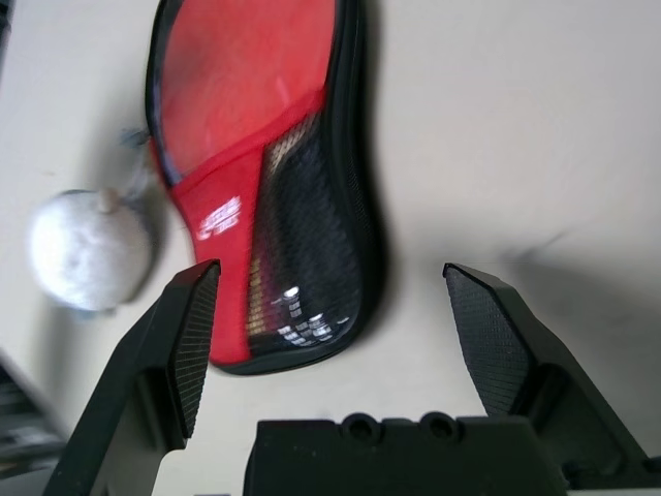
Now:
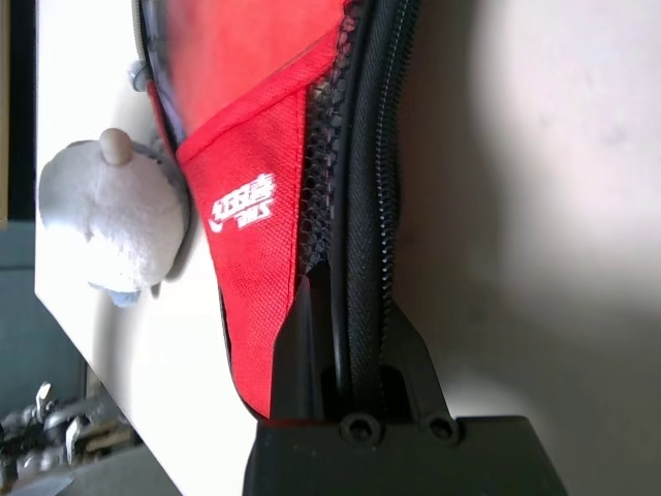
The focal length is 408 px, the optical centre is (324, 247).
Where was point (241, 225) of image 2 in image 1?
moved
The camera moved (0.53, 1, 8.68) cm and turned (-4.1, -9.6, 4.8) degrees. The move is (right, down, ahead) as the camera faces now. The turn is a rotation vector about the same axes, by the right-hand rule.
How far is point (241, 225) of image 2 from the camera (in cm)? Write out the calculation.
In image 1: it moved, so can't triangulate
Depth ≈ 15.9 cm
